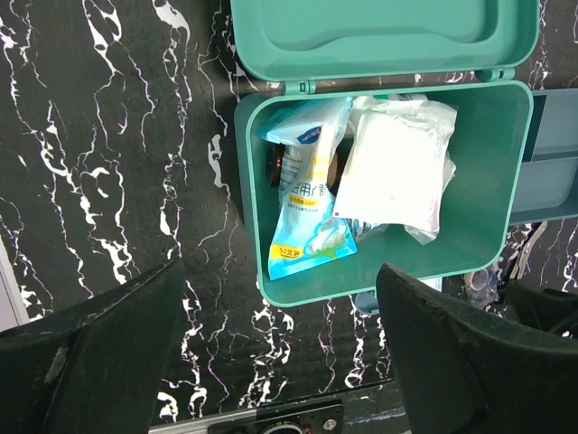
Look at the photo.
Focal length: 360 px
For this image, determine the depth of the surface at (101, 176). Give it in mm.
About 329 mm.

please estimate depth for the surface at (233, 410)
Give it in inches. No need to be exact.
About 19 in.

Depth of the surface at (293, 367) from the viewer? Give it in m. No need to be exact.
About 0.47 m.

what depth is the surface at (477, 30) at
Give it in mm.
About 263 mm.

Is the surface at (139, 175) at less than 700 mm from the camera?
Yes.

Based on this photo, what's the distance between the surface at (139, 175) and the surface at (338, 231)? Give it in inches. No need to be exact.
About 8 in.

